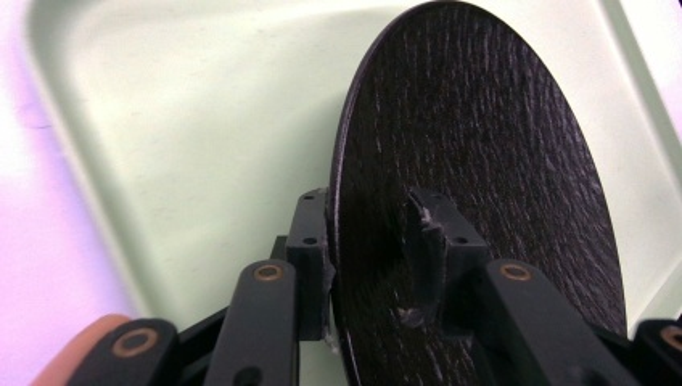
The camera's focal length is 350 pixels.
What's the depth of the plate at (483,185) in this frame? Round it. 16 cm
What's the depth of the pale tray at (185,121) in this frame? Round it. 13 cm
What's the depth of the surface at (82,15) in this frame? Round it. 11 cm
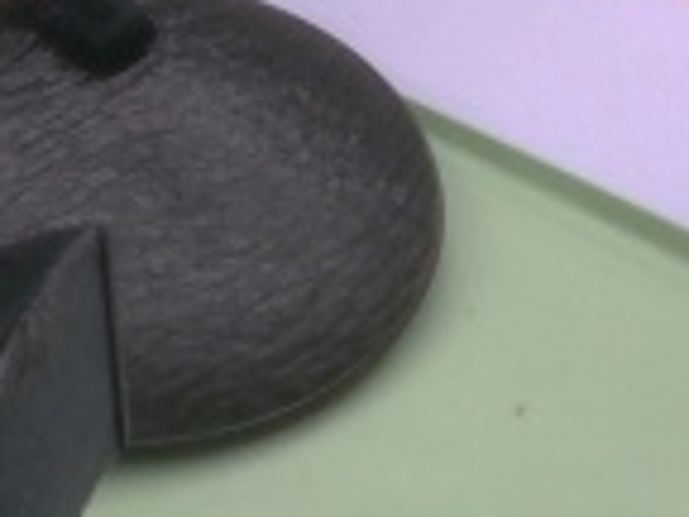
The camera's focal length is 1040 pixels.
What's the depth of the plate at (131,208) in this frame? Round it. 38 cm
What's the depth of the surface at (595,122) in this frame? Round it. 47 cm
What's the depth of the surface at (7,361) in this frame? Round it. 8 cm
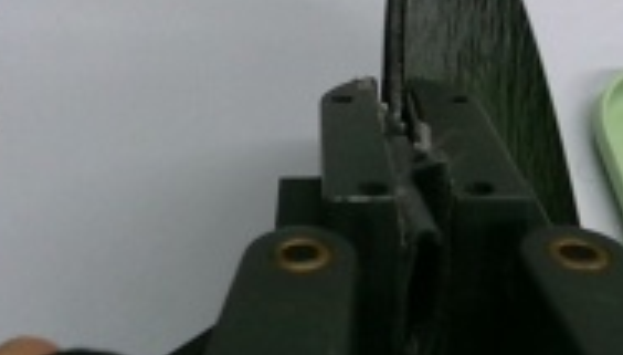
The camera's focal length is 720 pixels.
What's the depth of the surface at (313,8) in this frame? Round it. 30 cm
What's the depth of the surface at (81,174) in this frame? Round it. 25 cm
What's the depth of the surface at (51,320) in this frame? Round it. 23 cm
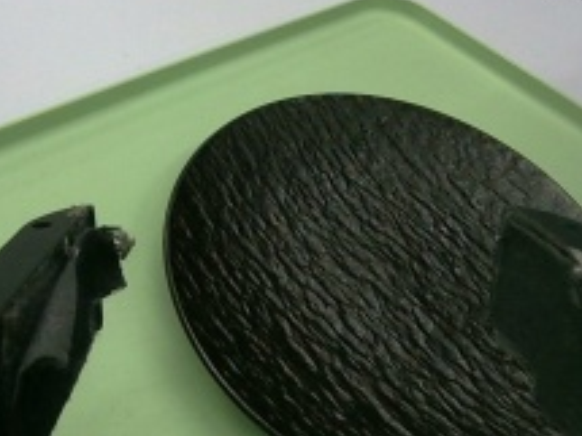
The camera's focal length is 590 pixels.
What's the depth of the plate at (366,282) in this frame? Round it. 26 cm
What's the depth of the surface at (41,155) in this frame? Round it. 28 cm
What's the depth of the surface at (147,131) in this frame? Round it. 31 cm
